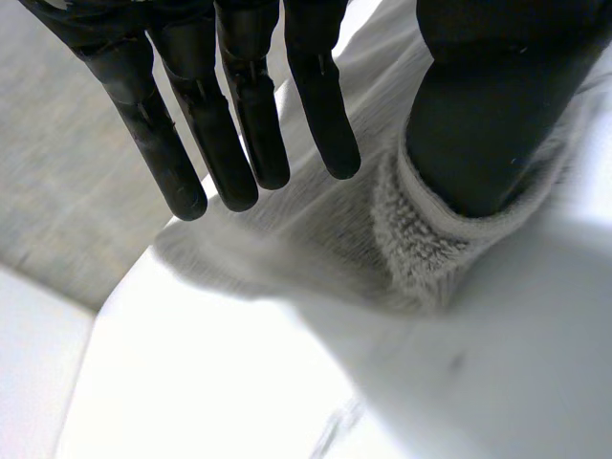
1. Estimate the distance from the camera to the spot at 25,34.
The camera is 51.3 centimeters from the spot at 25,34.
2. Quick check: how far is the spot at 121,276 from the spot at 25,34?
Approximately 37.8 centimeters.
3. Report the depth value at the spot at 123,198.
Depth: 61.2 centimeters.
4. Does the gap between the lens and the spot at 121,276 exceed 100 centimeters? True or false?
False
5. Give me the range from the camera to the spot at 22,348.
Somewhere near 45.8 centimeters.
